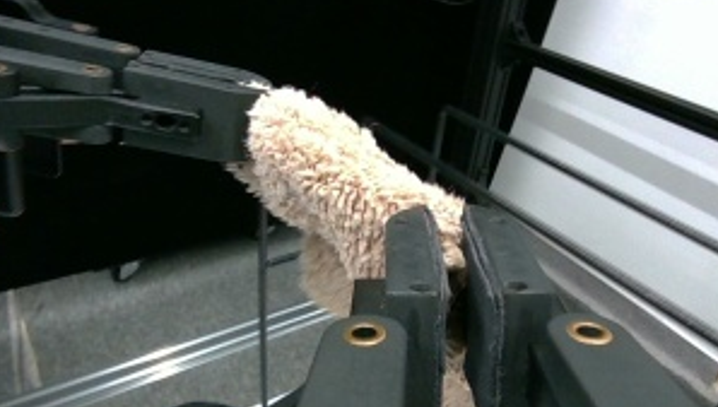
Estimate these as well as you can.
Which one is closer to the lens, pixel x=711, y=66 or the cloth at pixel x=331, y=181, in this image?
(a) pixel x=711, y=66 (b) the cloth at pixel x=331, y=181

(b) the cloth at pixel x=331, y=181

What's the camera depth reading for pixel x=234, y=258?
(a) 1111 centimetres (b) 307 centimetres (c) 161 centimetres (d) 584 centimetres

(c) 161 centimetres

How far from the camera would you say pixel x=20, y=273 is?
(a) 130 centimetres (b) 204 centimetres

(a) 130 centimetres

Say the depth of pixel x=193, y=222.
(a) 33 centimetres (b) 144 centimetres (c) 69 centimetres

(b) 144 centimetres

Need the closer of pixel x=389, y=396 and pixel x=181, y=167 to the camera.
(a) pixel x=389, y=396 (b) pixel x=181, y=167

(a) pixel x=389, y=396

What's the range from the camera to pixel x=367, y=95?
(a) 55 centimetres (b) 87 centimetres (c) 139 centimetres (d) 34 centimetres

(c) 139 centimetres

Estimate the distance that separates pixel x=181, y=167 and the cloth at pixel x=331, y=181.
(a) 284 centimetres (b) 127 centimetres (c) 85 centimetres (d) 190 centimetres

(b) 127 centimetres

